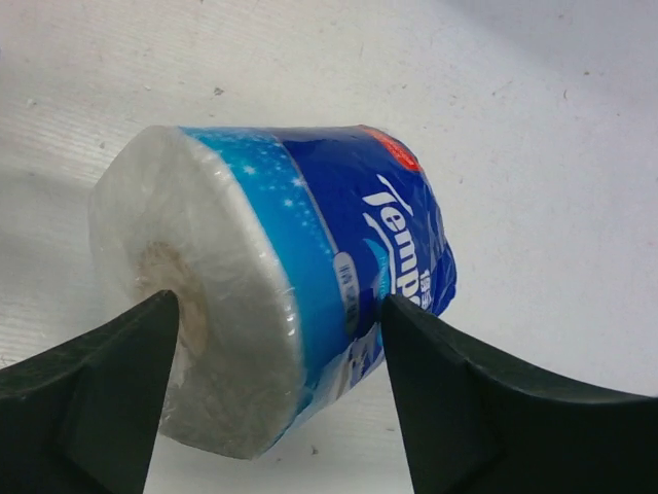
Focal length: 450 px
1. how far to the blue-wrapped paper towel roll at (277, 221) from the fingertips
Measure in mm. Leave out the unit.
38
